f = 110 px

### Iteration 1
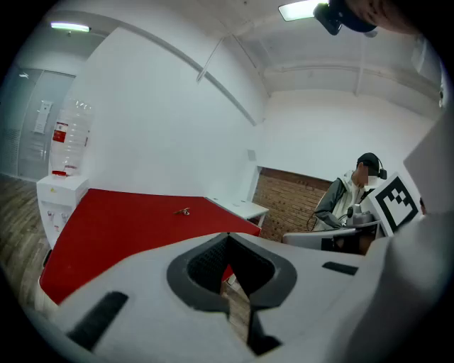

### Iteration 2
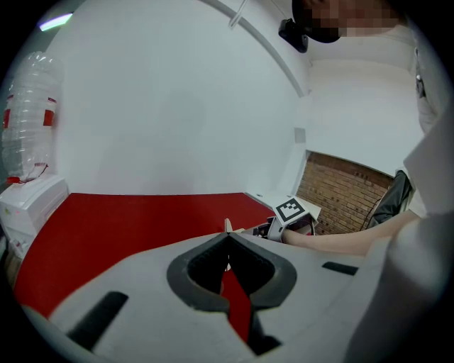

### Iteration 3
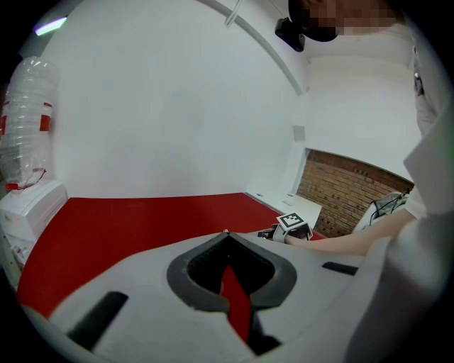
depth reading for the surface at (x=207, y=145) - 0.62 m
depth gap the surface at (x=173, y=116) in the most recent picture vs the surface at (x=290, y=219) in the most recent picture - 0.19 m
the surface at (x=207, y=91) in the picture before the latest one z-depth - 0.50 m
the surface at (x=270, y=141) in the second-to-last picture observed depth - 0.99 m
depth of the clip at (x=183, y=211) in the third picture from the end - 0.76 m
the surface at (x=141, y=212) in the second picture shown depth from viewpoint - 0.37 m
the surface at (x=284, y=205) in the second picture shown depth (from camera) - 0.23 m
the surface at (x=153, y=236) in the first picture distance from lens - 0.43 m
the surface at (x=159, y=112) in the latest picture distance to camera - 0.40 m
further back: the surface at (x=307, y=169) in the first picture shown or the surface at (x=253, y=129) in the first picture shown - The surface at (x=253, y=129) in the first picture shown
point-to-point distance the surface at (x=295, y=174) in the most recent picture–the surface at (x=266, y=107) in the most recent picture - 1.01 m
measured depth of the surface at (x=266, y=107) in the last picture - 0.82 m
